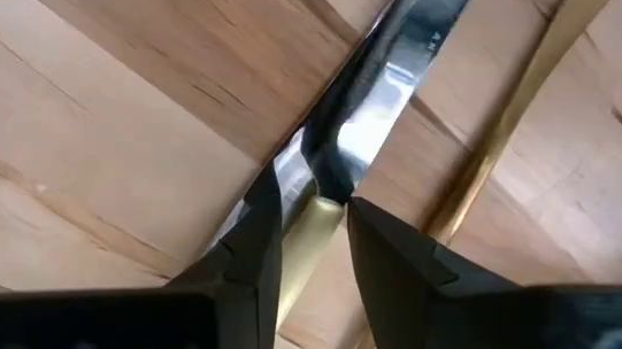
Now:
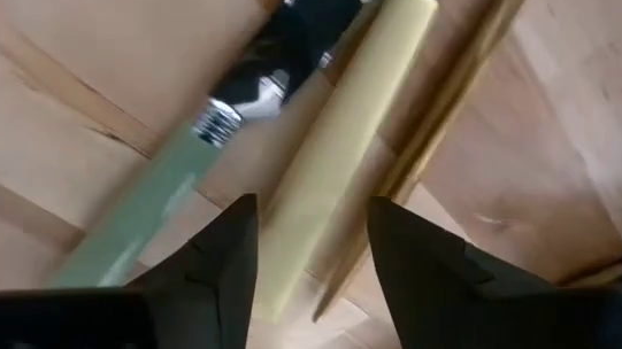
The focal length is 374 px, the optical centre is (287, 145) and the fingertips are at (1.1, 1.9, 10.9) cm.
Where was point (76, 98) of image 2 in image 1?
[132, 250]
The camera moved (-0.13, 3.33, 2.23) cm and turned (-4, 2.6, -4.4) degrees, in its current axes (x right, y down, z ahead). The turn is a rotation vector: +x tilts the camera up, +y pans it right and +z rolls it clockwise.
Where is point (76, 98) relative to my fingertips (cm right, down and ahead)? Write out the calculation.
Match in image 1: (132, 250)
Lens distortion: small
Without the rotation = (132, 250) rotated by (4, -2.6, 4.4) degrees = (108, 211)
Shift in y = 211 - 98 = 113 px
Pixels from centre = 211 - 145 = 66 px
Depth = (focal length * move down - pixels from centre * move ahead) / shift = (374 * 3.33 - 66 * 2.23) / 113 = (1245.42 - 147.18) / 113 = 1098.24 / 113 = 9.7 cm
Right of the camera = (x - centre x) * depth / focal length = (76 - 287) * 9.7 / 374 = -5.5 cm
Down from the camera = (y - centre y) * depth / focal length = (98 - 145) * 9.7 / 374 = -1.2 cm
From the fingertips = (right, down, depth) - fingertips = (-5.5, -1.2, 9.7) - (1.1, 1.9, 10.9) = (-6.6, -3.1, -1.2) cm
Between the fingers? no
